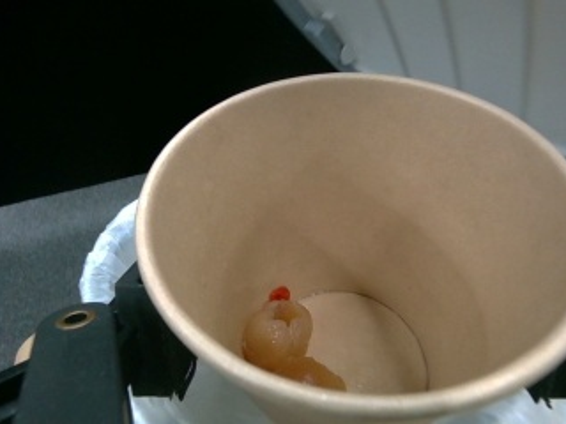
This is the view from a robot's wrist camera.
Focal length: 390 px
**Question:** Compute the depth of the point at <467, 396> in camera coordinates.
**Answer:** 4.8 cm

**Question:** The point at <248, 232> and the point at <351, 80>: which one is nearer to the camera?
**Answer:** the point at <351, 80>

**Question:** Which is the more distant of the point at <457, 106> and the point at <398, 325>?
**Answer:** the point at <398, 325>

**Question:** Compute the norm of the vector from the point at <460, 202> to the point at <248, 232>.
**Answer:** 6.6 cm

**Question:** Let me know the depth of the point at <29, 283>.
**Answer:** 136.6 cm

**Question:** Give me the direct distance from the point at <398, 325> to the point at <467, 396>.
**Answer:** 11.9 cm

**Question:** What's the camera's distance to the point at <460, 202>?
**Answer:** 10.7 cm

